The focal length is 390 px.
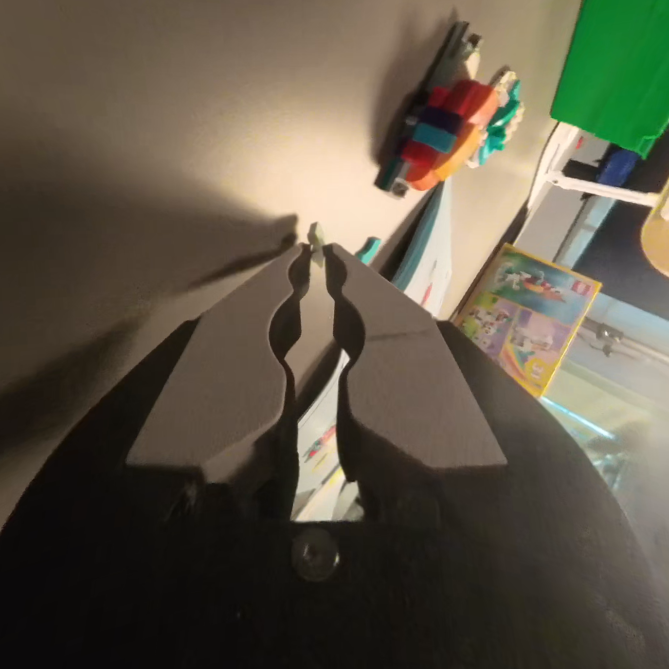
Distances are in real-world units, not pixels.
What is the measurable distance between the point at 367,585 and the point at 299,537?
10mm

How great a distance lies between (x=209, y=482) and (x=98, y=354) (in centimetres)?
5.8

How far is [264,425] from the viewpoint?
0.239 feet

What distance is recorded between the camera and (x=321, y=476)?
0.366 meters

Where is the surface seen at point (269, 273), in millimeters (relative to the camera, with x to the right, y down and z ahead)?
(-19, -19, 112)

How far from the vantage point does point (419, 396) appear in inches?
3.13

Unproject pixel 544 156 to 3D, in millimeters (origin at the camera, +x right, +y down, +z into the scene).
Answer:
(277, -240, 504)

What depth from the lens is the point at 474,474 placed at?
0.224 ft

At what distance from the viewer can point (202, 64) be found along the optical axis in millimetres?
81

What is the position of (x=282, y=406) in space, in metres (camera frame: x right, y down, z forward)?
(-0.010, 0.013, 0.077)

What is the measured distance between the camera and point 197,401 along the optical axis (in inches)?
3.04

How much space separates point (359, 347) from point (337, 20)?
9.7 centimetres

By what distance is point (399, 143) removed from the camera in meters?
0.172

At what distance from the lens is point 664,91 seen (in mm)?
325

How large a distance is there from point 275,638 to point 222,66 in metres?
0.106

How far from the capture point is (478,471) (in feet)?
0.224
